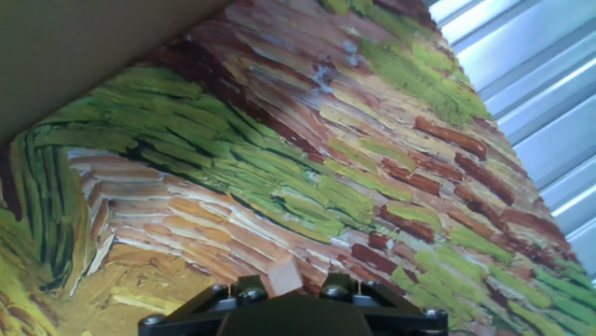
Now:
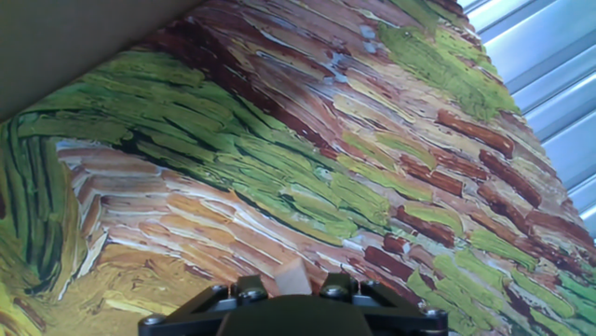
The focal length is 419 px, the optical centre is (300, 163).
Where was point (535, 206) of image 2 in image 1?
[509, 204]
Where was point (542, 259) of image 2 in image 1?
[517, 254]
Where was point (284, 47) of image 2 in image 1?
[274, 61]
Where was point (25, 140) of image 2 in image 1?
[40, 149]
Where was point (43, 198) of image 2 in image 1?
[56, 202]
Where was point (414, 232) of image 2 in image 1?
[397, 230]
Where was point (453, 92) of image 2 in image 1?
[429, 101]
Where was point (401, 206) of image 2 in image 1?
[384, 206]
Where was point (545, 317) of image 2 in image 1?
[522, 308]
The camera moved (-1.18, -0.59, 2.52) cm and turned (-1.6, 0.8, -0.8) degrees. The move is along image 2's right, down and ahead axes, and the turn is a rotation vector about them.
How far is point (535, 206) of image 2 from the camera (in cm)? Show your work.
In image 1: (509, 204)
Lens distortion: small
Corrected for the turn = (509, 204) rotated by (1.6, -0.8, 0.8) degrees = (501, 195)
Shift in x = 501 − 535 = -34 px
Pixels from centre = 501 − 300 = 201 px
Depth = (focal length × move right − pixels from centre × move ahead) / shift = (419 × (-1.18) − 201 × 2.52) / (-34) = (-494.42 − 506.52) / (-34) = -1000.94 / (-34) = 29.4 cm
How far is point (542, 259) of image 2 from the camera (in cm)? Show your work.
In image 1: (517, 254)
Lens distortion: small
Corrected for the turn = (517, 254) rotated by (1.6, -0.8, 0.8) degrees = (507, 244)
Shift in x = 507 − 542 = -35 px
Pixels from centre = 507 − 300 = 207 px
Depth = (focal length × move right − pixels from centre × move ahead) / shift = (419 × (-1.18) − 207 × 2.52) / (-35) = (-494.42 − 521.64) / (-35) = -1016.06 / (-35) = 29.0 cm
